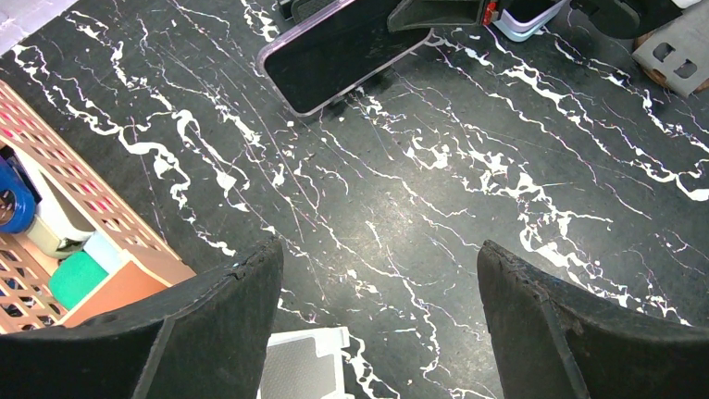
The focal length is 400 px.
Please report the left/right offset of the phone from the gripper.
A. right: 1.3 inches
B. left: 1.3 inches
B
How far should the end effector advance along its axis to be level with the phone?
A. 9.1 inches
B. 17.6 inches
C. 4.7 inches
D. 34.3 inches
A
